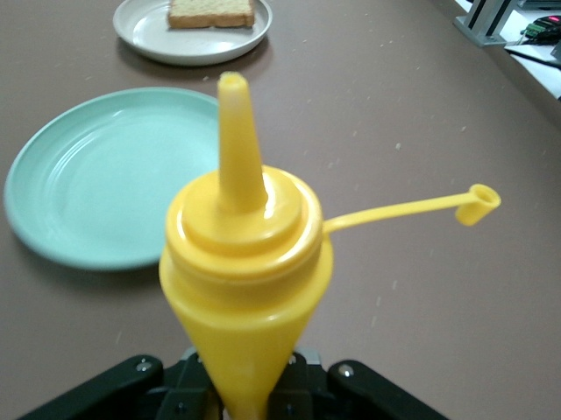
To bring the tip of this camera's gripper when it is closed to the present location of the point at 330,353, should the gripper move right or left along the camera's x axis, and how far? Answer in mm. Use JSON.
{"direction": "right", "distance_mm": 43}

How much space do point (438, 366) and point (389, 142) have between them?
0.713ft

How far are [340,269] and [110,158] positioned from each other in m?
0.23

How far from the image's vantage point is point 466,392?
0.717 feet

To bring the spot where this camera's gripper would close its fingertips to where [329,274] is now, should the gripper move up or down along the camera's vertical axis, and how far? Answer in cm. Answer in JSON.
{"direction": "up", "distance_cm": 4.2}

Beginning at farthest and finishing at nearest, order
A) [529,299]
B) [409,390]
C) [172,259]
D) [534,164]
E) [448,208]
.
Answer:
[534,164] → [448,208] → [529,299] → [409,390] → [172,259]

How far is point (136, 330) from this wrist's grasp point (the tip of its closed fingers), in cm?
11.4

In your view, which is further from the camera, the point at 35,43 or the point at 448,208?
the point at 35,43

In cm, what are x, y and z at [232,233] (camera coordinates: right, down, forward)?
(-1.2, 0.5, 7.9)

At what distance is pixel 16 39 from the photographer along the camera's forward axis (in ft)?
1.39

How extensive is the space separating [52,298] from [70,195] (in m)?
0.09

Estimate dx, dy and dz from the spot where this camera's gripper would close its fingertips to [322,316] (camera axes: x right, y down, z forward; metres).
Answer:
(0.039, 0.016, 0.079)

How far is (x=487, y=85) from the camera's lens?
42.4 cm

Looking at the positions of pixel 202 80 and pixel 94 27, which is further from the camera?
pixel 94 27

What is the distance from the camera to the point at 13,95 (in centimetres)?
36.4

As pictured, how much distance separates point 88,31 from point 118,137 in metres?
0.23

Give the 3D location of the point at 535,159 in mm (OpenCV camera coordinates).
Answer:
(263, -54, 349)

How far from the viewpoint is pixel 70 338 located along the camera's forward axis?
0.740ft

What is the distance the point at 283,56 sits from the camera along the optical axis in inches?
17.20

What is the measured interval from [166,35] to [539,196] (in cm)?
47.0

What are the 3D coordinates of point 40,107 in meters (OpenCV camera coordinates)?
(-0.257, -0.111, 0.357)

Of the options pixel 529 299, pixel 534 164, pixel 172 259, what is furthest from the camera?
pixel 534 164

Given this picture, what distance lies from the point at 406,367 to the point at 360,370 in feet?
0.46

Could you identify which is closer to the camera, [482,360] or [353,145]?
[482,360]

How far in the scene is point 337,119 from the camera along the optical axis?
37.0cm

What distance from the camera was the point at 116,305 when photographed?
240mm

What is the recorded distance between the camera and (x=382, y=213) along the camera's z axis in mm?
292
